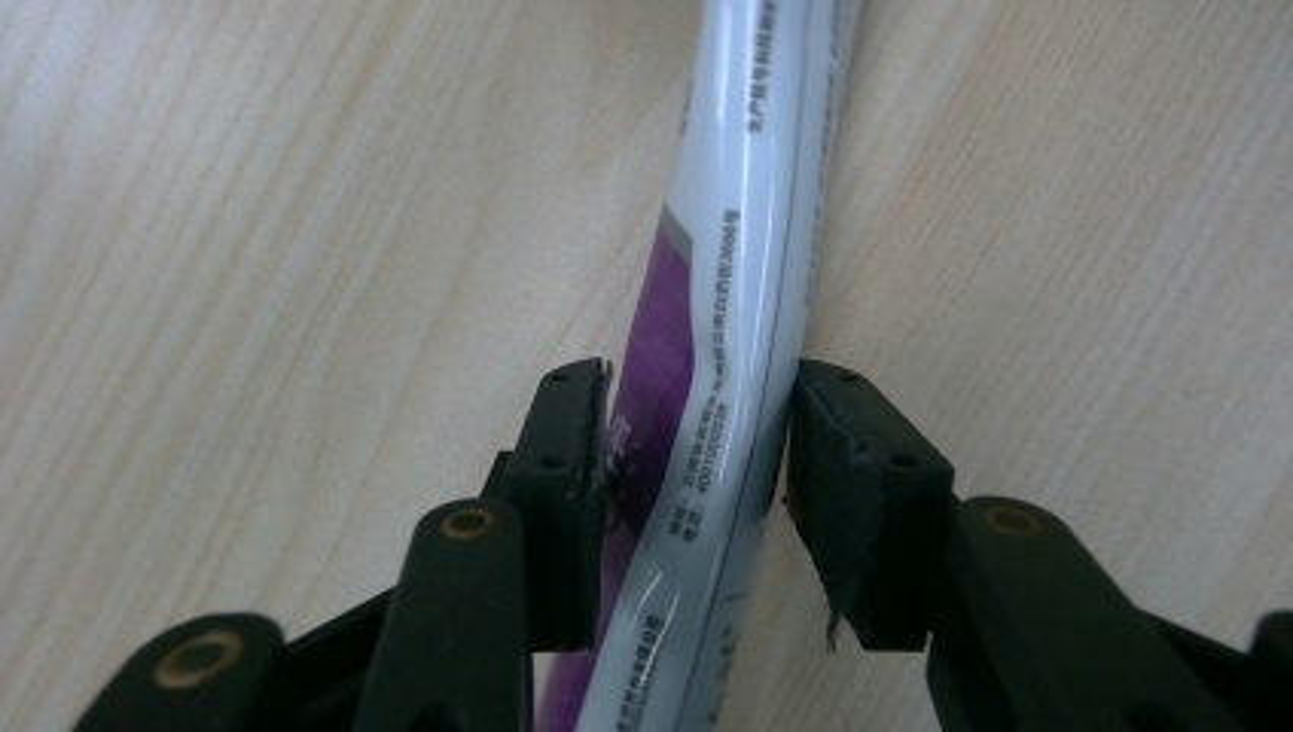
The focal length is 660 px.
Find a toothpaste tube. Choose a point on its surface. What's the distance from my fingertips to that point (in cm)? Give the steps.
Where the fingertips would meet: pixel (703, 410), depth ≈ 11.4 cm
Toothpaste tube: pixel (715, 337), depth ≈ 9.1 cm
Ahead = object depth − fingertip depth = 9.1 − 11.4 = -2.3 cm
Right of the fingertips ≈ 0.0 cm
Down from the fingertips ≈ -1.2 cm
Distance = √(ahead² + right² + down²) = √((-2.3)² + 0.0² + (-1.2)²) = 2.6 cm
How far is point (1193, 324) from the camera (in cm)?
11.6
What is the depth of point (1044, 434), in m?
0.12
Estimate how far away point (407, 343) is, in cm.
13.3
